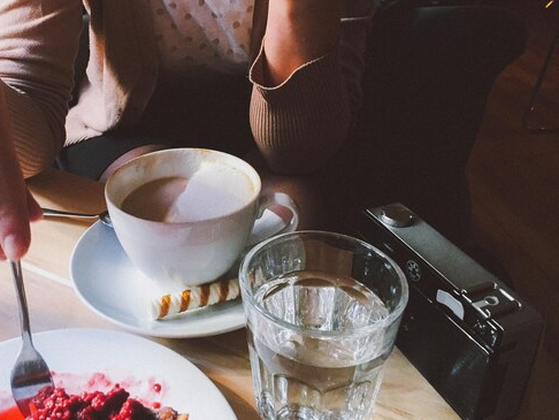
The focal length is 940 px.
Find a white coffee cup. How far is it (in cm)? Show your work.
Position in the image: (188, 213)
Opposite edges: (109, 215), (296, 206)
Span in the image = √((296 - 109)² + (215 - 206)²) = 187 px
True span ≈ 12.4 cm
Depth = focal length × true span / span in the image = 940 × 12.4 / 187 = 62.3 cm
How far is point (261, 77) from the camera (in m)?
0.796
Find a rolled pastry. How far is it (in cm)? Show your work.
Position in the image: (194, 298)
Opposite edges: (150, 311), (238, 285)
Span in the image = √((238 - 150)² + (311 - 285)²) = 92 px
True span ≈ 5.9 cm
Depth = focal length × true span / span in the image = 940 × 5.9 / 92 = 60.3 cm
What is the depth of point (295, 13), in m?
0.739
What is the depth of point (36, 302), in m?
0.630
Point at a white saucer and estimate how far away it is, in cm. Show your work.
Position in the image: (138, 291)
Opposite edges: (71, 275), (242, 307)
Span in the image = √((242 - 71)² + (307 - 275)²) = 174 px
True span ≈ 11.5 cm
Depth = focal length × true span / span in the image = 940 × 11.5 / 174 = 62.1 cm
